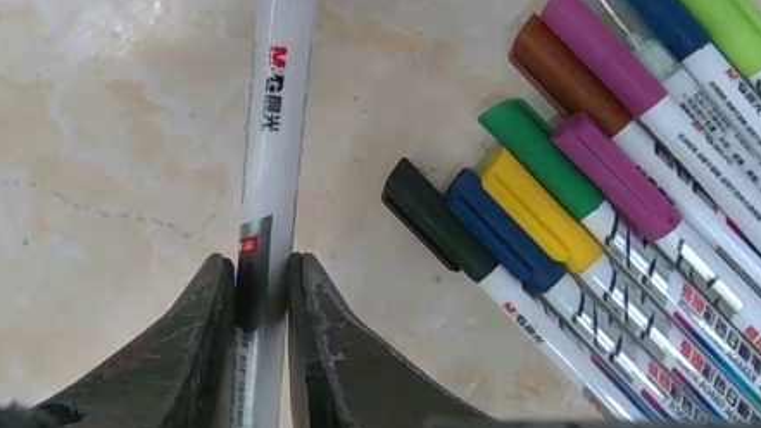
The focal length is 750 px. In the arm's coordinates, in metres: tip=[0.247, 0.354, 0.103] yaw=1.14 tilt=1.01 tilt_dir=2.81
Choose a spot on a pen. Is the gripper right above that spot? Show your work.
Pen: pixel (734, 23)
Where the gripper would land: (265, 269)
Offset right in the picture ~ 0.122 m
Offset up in the picture ~ 0.069 m
Picture right, in the arm's axes = (cos(yaw), sin(yaw)) = (cos(1.14), sin(1.14)) = (0.418, 0.909)
Picture up, in the arm's axes = (-sin(yaw), cos(yaw)) = (-0.909, 0.418)
Move = offset right * picture right + offset up * picture up = 0.122 * (0.418, 0.909) + 0.069 * (-0.909, 0.418) = (-0.012, 0.140) m
Goal = tip + move = (0.247, 0.354) + (-0.012, 0.140) = (0.235, 0.494) m
Distance to move = sqrt((-0.012)**2 + 0.140**2) = 0.141 m
Lined up (within 0.02 m)? 0.141 >= 0.02, so no
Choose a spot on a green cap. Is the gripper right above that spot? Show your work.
Green cap: pixel (511, 119)
Where the gripper would land: (265, 269)
Offset right in the picture ~ 0.060 m
Offset up in the picture ~ 0.043 m
Picture right, in the arm's axes = (cos(yaw), sin(yaw)) = (cos(1.14), sin(1.14)) = (0.418, 0.909)
Picture up, in the arm's axes = (-sin(yaw), cos(yaw)) = (-0.909, 0.418)
Move = offset right * picture right + offset up * picture up = 0.060 * (0.418, 0.909) + 0.043 * (-0.909, 0.418) = (-0.014, 0.073) m
Goal = tip + move = (0.247, 0.354) + (-0.014, 0.073) = (0.233, 0.427) m
Distance to move = sqrt((-0.014)**2 + 0.073**2) = 0.074 m
Lined up (within 0.02 m)? 0.074 >= 0.02, so no
